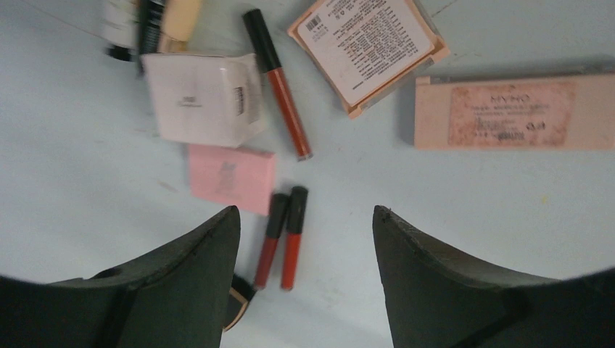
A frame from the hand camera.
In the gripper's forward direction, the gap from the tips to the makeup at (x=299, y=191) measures 6.2cm.
